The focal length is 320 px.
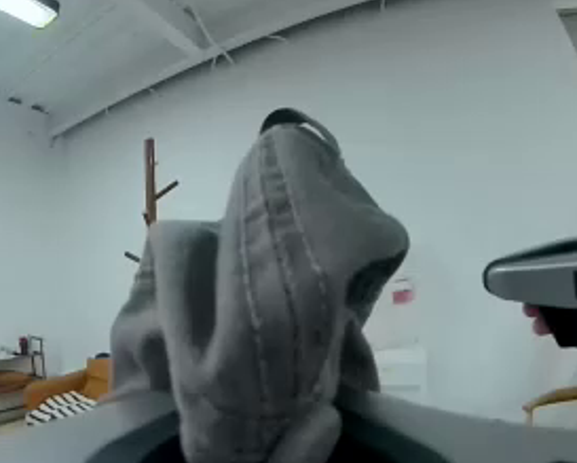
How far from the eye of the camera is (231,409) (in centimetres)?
6.3

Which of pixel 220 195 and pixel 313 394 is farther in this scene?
pixel 220 195

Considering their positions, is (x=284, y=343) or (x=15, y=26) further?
(x=15, y=26)

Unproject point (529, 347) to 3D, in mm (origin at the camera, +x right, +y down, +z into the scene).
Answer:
(1063, 505, 1205)

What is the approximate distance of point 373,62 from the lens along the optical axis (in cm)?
163.3

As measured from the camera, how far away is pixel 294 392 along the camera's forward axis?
0.066m

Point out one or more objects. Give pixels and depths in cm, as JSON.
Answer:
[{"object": "cap", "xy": [273, 299], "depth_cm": 6.8}, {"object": "coat rack", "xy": [149, 182], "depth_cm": 93.3}]

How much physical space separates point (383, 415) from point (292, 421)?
28 mm

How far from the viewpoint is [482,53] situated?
1.417 metres

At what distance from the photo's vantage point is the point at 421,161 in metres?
1.498

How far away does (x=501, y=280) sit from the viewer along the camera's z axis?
0.216 meters

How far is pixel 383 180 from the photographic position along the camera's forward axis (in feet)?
5.110

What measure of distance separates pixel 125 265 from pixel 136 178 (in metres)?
0.668

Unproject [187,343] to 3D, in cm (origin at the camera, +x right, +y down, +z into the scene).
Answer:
(-2.4, 2.7, 7.0)

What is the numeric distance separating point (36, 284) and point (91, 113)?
159.0cm

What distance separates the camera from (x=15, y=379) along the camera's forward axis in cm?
184.4

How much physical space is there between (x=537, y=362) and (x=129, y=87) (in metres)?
2.947

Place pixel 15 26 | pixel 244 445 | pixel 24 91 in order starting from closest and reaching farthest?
1. pixel 244 445
2. pixel 15 26
3. pixel 24 91
